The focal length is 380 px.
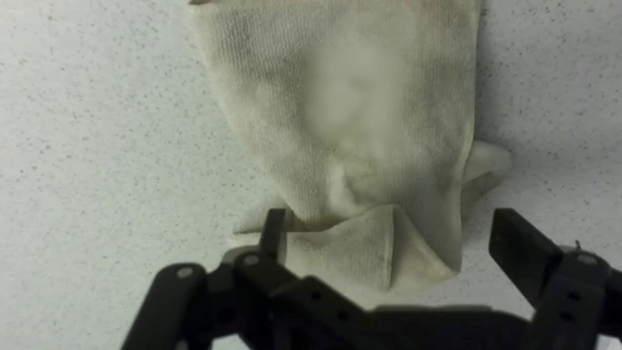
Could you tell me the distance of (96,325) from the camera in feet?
1.090

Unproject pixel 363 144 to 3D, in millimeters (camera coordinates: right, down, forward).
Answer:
(32, -18, 230)

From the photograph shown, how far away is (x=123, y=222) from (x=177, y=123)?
3.65 inches

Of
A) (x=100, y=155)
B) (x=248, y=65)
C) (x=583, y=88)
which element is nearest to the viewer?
(x=248, y=65)

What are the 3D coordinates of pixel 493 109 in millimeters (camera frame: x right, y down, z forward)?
(114, -41, 237)

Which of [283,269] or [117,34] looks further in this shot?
[117,34]

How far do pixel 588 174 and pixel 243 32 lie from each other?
24.3 cm

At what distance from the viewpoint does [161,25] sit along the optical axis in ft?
0.709

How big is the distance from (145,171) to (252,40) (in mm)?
122

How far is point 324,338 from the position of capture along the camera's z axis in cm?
8.1

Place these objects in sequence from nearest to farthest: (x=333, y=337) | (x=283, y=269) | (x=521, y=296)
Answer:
1. (x=333, y=337)
2. (x=283, y=269)
3. (x=521, y=296)

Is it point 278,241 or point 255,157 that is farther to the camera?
point 255,157

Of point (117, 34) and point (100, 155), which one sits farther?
point (100, 155)

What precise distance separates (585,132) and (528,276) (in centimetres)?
16.2

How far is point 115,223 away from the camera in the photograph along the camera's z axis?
281mm

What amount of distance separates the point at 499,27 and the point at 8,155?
0.319 metres

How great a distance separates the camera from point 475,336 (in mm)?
87

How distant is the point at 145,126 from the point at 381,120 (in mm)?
149

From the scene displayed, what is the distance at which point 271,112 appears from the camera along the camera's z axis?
0.712ft

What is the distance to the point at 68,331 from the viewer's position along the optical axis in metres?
0.336

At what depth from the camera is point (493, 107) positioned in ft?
0.774

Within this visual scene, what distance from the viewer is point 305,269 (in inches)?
8.59

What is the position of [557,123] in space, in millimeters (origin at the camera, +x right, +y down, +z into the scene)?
(156, -33, 241)
